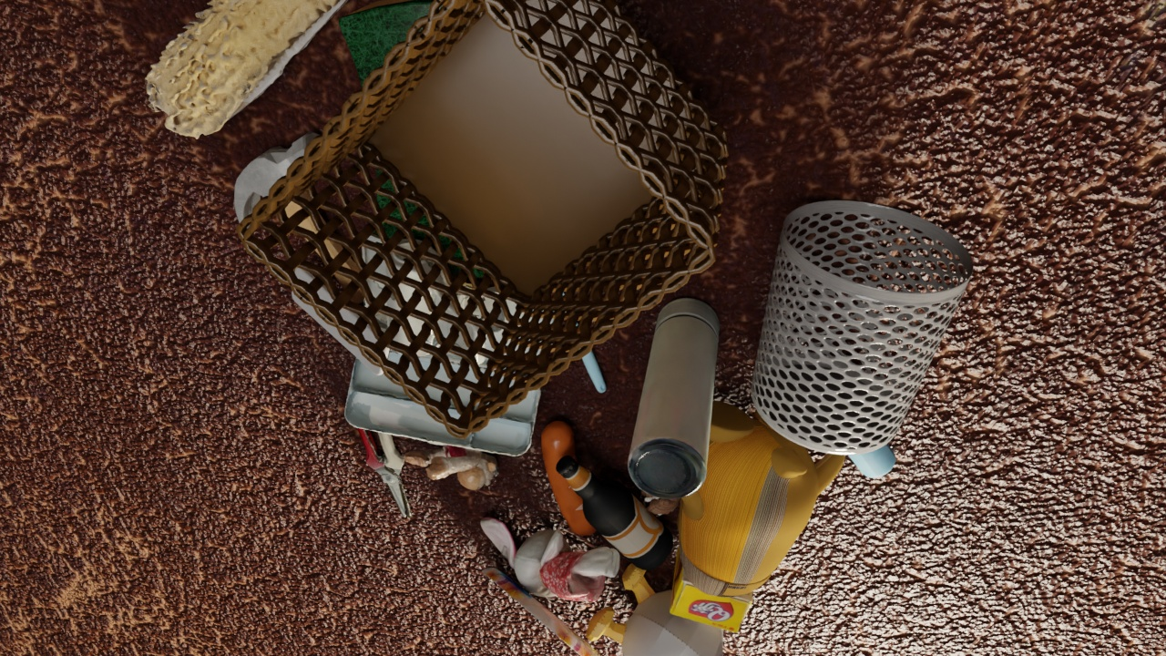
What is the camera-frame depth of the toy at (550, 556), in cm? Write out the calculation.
Opposite edges: (484, 533), (620, 557)
Physical size parallel to the image plane ≈ 16.9 cm
Apparent size = √((620 − 484)² + (557 − 533)²) = 138 px
Focal length ≈ 840 px
Depth = focal length × physical size / apparent size = 840 × 16.9 / 138 = 102.9 cm
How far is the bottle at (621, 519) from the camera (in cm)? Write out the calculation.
Opposite edges: (557, 461), (665, 560)
Physical size parallel to the image plane ≈ 16.9 cm
Apparent size = √((665 − 557)² + (560 − 461)²) = 147 px
Depth = focal length × physical size / apparent size = 840 × 16.9 / 147 = 96.6 cm
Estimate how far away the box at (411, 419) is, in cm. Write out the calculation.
Opposite edges: (347, 393), (533, 425)
Physical size parallel to the image plane ≈ 20.3 cm
Apparent size = √((533 − 347)² + (425 − 393)²) = 189 px
Depth = focal length × physical size / apparent size = 840 × 20.3 / 189 = 90.2 cm
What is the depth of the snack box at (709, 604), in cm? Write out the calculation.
Opposite edges: (676, 566), (751, 604)
Physical size parallel to the image plane ≈ 9.9 cm
Apparent size = √((751 − 676)² + (604 − 566)²) = 84 px
Depth = focal length × physical size / apparent size = 840 × 9.9 / 84 = 99.0 cm
